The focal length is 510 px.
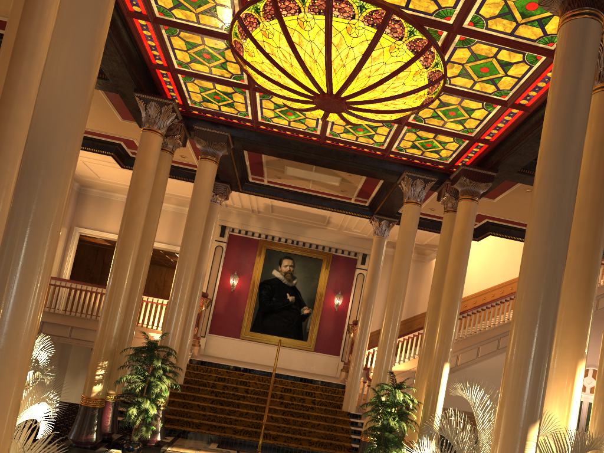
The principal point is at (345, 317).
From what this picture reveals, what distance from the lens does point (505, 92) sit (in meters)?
7.06

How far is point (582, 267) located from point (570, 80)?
5.73 ft

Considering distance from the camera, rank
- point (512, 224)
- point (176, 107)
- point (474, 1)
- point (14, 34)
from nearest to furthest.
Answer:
point (14, 34) → point (474, 1) → point (176, 107) → point (512, 224)

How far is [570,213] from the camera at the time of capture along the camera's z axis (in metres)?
4.16

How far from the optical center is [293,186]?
12.8 metres

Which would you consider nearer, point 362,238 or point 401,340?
point 401,340

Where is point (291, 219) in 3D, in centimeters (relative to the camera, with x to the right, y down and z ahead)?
(-169, -318, 1660)

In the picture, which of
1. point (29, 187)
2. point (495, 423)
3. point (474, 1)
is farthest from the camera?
point (474, 1)

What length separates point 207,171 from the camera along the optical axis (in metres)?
9.37

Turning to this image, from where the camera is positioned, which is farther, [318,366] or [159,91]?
[318,366]

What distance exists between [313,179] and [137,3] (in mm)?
5891

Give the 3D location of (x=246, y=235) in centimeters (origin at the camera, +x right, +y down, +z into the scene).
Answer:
(-329, -280, 1744)

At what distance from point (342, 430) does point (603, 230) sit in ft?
26.6

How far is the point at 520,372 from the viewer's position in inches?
159

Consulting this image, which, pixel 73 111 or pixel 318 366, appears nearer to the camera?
pixel 73 111

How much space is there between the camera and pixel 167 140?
9277mm

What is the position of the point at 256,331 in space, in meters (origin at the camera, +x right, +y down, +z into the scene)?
(-2.88, 0.45, 17.32)

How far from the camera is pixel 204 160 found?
9384 millimetres

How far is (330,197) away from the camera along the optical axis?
1311cm

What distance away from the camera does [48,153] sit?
145 inches

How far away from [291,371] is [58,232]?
39.4ft

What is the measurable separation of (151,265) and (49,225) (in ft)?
65.0

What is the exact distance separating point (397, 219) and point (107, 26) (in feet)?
31.1
